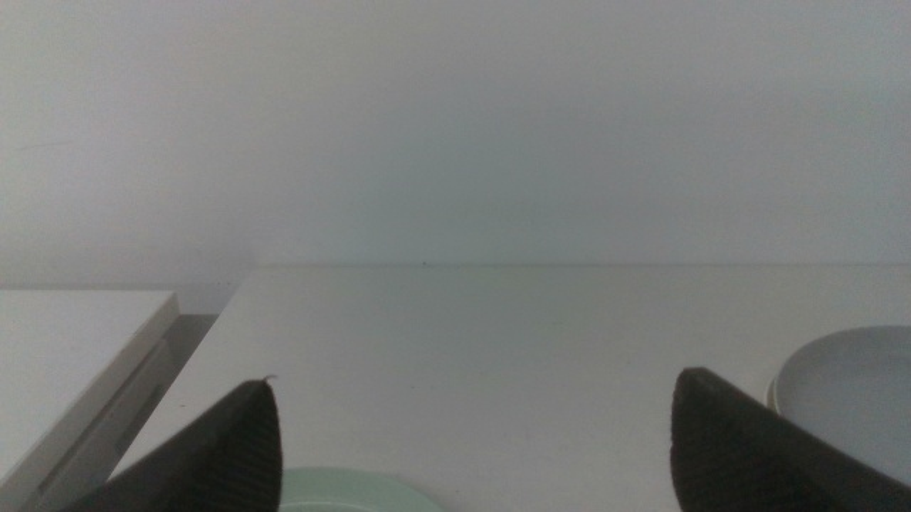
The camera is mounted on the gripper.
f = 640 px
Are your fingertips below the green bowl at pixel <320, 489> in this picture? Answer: No.
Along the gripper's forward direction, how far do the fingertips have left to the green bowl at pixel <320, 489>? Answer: The green bowl at pixel <320, 489>: 19.8 centimetres.
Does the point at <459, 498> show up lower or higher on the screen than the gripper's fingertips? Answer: The point at <459, 498> is lower in the image.
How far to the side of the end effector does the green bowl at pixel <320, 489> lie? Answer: Estimate: 8.0 centimetres left.
